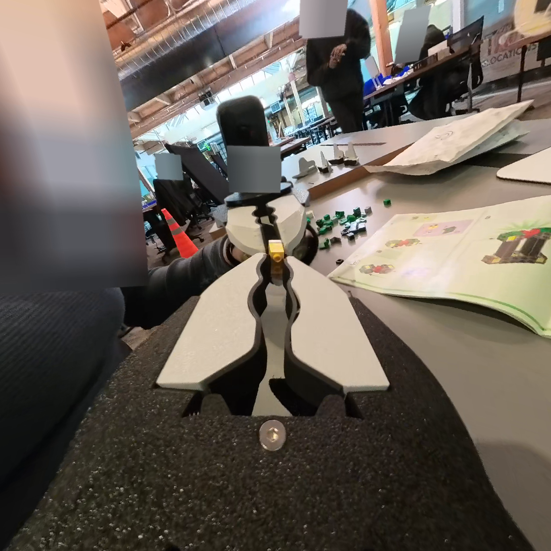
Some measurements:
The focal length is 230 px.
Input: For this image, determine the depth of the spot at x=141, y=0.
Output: Roughly 343.3 centimeters.
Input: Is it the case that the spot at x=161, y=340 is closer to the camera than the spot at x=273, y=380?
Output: Yes.
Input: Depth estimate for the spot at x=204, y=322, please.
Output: Roughly 8.2 centimeters.
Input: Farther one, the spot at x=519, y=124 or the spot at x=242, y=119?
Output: The spot at x=519, y=124.
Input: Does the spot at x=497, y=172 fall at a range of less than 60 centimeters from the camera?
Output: Yes.
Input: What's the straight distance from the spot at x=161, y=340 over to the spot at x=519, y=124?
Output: Roughly 63.3 centimeters.
